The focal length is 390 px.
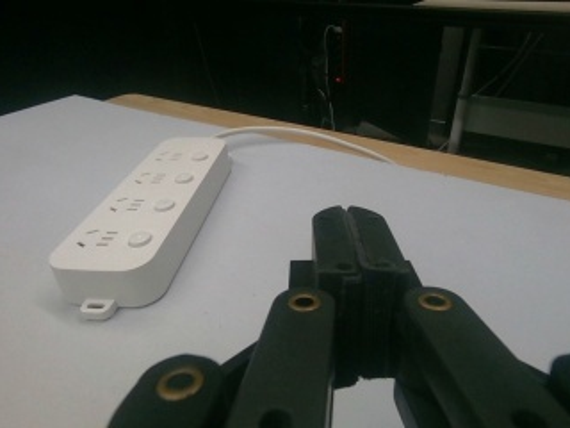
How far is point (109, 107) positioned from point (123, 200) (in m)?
0.369

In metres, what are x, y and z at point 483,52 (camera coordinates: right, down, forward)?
(0.847, -0.687, 1.602)

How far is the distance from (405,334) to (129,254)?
21.6 cm

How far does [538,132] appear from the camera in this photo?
4.688 ft

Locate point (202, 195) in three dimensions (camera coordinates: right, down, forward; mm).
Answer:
(-69, -16, 329)

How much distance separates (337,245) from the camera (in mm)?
90

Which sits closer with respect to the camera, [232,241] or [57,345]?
[57,345]

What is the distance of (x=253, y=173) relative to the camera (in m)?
0.405

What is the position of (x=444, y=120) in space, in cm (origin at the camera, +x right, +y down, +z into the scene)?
(77.0, -45.1, 182.8)

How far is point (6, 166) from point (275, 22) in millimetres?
1345

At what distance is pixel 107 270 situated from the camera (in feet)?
0.775

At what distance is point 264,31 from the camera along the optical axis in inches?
61.12

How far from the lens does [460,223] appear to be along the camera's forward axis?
12.48 inches

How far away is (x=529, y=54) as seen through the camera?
153.5 centimetres

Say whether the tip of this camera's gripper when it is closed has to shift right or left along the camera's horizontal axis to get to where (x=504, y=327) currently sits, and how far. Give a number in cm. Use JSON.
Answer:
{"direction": "right", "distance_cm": 11.9}

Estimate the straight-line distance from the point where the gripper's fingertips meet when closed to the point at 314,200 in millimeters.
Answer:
245

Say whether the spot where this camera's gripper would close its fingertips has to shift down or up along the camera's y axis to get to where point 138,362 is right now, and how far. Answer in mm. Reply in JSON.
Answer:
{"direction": "down", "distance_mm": 76}

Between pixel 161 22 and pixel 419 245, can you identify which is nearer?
pixel 419 245

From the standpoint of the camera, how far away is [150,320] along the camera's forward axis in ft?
0.794

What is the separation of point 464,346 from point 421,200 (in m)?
0.309

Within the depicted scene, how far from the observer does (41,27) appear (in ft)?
2.844

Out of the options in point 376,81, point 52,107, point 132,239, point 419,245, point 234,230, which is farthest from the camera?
point 376,81

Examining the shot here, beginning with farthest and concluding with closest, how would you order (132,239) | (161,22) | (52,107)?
(161,22) > (52,107) > (132,239)

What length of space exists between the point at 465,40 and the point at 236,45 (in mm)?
948

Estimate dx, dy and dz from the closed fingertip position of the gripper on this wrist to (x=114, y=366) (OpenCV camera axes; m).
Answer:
(-0.106, 0.077, 0.103)

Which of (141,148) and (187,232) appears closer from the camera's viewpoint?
(187,232)

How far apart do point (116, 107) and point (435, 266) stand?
534 millimetres
